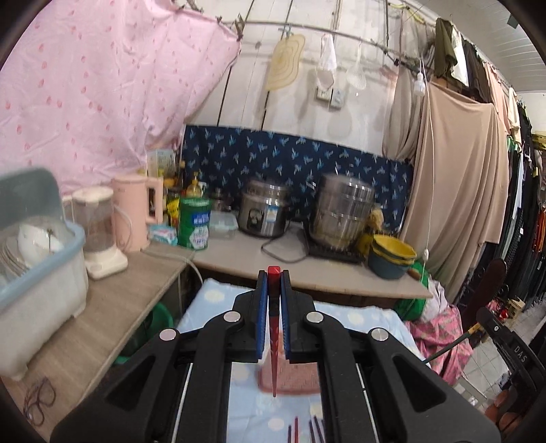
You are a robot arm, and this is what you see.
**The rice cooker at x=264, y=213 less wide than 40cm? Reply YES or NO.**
YES.

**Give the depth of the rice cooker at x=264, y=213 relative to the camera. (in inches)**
37.1in.

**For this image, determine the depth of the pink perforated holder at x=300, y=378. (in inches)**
11.5in.

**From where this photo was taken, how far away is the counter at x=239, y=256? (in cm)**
80.0cm.

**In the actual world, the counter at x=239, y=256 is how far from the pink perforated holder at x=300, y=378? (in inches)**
22.0in.

